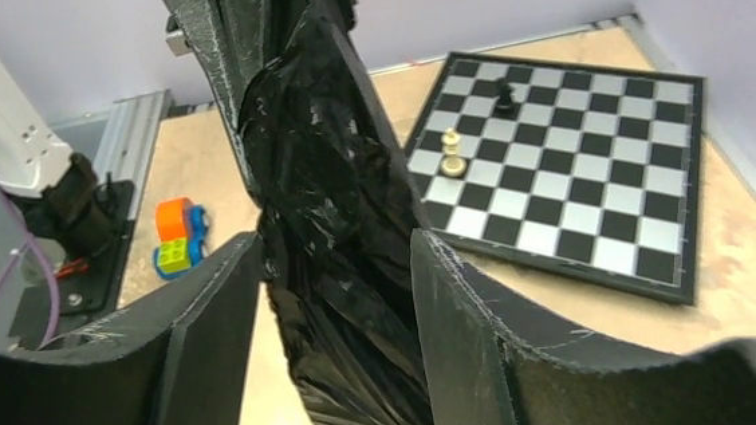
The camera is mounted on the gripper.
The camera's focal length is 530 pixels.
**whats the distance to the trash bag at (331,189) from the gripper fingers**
Roughly 17 mm.

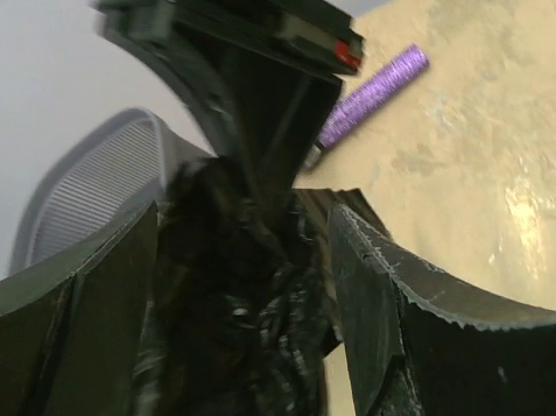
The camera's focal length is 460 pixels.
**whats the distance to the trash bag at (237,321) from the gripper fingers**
Roughly 57 mm.

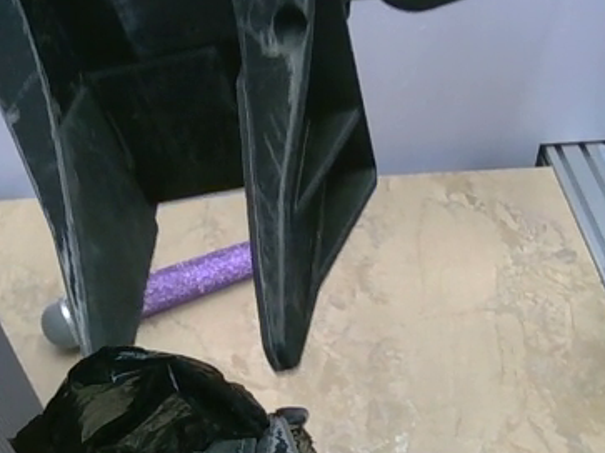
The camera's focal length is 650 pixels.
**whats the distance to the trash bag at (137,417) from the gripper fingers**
Roughly 27 mm.

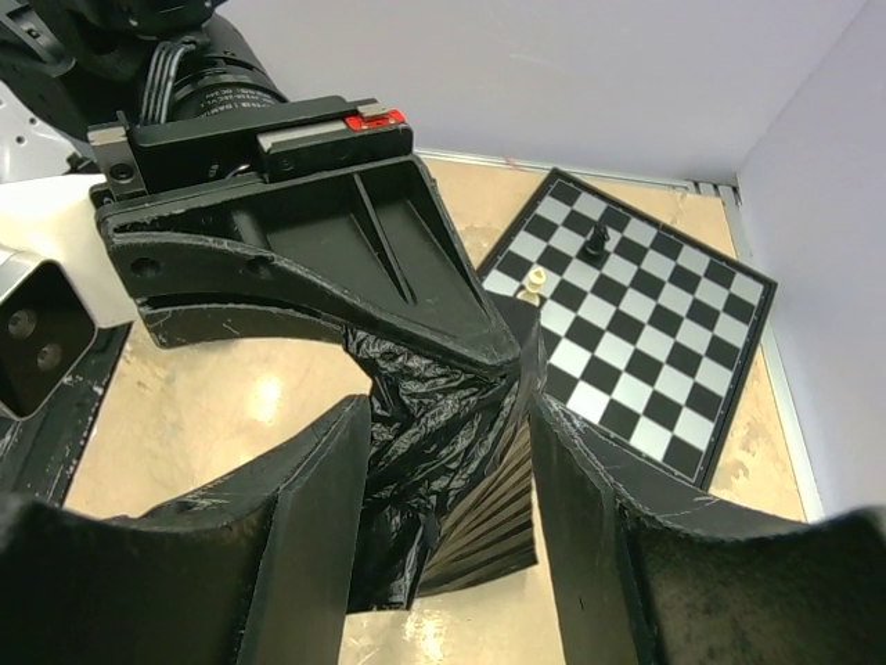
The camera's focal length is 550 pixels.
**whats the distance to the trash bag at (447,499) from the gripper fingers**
Roughly 40 mm.

